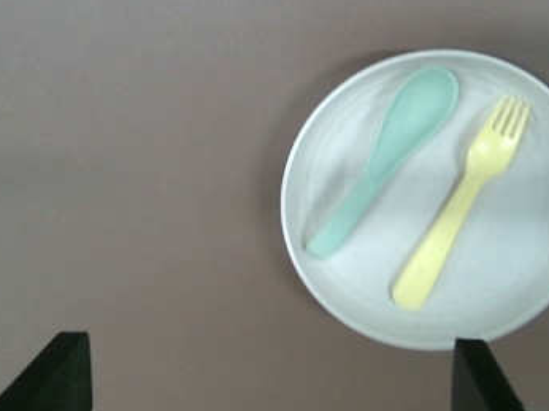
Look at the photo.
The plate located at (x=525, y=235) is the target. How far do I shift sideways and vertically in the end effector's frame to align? right by 15.5 centimeters; down by 2.4 centimeters
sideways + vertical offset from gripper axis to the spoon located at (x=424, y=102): right by 8.1 centimeters; up by 6.6 centimeters
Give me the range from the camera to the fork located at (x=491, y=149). 38.9 centimeters
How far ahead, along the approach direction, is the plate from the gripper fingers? 25.0 centimeters
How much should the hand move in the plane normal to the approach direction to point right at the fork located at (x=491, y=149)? right by 12.4 centimeters; up by 3.6 centimeters
